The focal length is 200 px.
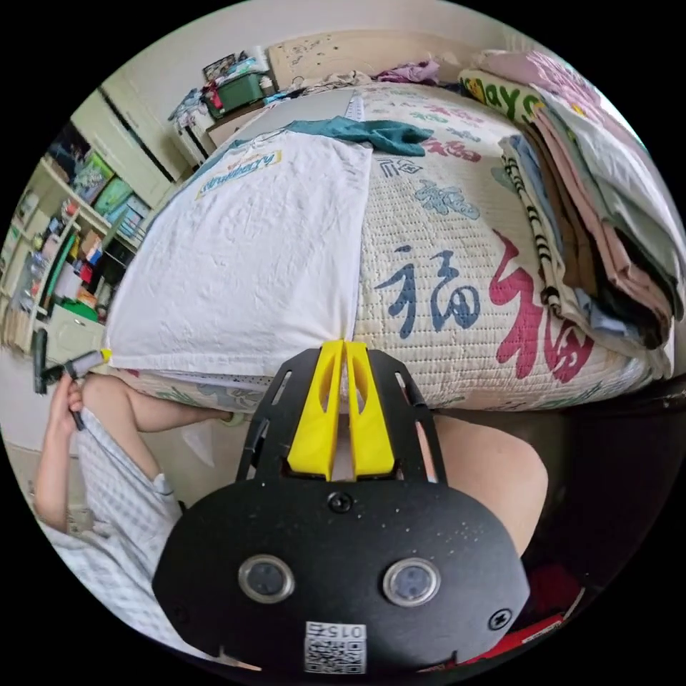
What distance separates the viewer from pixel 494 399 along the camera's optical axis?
0.203 metres

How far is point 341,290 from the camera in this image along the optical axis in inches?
7.56

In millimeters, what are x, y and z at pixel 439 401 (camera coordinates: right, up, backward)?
(114, -64, -223)

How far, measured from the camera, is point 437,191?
22.0 cm

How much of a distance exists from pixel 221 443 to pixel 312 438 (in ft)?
3.055

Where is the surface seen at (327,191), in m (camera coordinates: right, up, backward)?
(-0.024, 0.223, -0.237)

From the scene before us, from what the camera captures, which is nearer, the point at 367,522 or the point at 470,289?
the point at 367,522

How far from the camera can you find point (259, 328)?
0.189 metres

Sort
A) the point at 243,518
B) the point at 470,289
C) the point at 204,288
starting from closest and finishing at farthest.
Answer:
the point at 243,518
the point at 470,289
the point at 204,288

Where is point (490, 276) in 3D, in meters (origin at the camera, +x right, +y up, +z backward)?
(0.160, 0.078, -0.179)

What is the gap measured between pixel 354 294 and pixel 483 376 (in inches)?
6.41

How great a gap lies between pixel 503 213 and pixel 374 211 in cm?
19.6

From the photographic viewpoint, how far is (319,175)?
0.825ft

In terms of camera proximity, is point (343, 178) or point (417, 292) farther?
point (343, 178)

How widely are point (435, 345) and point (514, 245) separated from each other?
7.28 inches

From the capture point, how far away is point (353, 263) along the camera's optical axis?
20.4 centimetres

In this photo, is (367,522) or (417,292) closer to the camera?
(367,522)

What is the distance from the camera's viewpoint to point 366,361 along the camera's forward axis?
10.4cm

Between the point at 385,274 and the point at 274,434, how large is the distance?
0.617ft

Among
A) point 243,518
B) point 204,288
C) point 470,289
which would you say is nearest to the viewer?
point 243,518

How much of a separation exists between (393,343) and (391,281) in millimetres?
65

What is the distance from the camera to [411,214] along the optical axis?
219mm

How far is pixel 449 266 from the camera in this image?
190 millimetres
